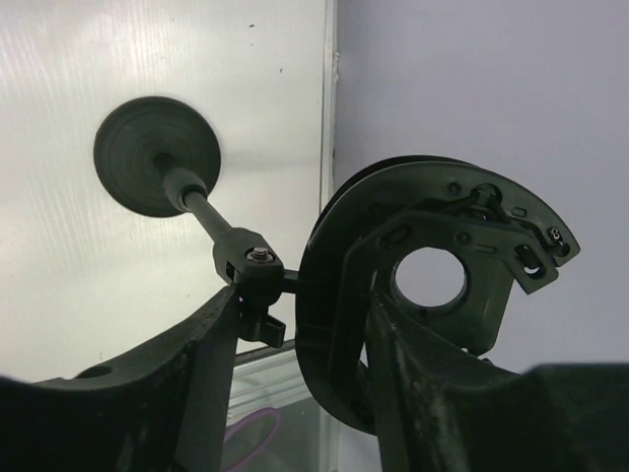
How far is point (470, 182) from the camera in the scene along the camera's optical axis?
12.8 centimetres

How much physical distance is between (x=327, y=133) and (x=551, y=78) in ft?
0.787

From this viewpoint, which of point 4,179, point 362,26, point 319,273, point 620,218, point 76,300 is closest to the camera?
point 319,273

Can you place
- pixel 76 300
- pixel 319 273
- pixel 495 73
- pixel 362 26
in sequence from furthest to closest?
pixel 362 26 > pixel 76 300 > pixel 495 73 > pixel 319 273

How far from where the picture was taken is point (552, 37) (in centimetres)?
25.6

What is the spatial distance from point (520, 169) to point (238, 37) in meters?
0.273

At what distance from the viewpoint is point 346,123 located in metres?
0.470

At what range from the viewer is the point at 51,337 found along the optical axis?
38.4 cm

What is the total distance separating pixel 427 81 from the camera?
35.5 centimetres

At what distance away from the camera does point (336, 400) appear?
14.8 centimetres

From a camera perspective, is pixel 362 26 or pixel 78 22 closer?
pixel 78 22

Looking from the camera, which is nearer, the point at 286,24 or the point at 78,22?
the point at 78,22

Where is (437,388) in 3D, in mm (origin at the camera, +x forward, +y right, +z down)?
(51, 16, 20)

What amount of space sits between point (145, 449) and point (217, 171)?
13.84 inches

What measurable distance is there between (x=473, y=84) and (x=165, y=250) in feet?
1.058

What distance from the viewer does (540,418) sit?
0.034 meters

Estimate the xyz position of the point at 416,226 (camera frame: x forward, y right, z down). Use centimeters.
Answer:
(12.4, 3.2, -0.3)

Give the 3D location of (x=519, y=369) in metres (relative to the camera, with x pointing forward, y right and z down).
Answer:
(0.316, 0.166, 0.108)

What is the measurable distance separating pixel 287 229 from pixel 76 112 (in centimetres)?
23.5

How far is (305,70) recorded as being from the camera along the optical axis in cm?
41.1

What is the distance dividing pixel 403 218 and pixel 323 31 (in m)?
0.349

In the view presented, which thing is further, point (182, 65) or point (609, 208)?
point (182, 65)

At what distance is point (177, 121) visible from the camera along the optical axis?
1.174ft
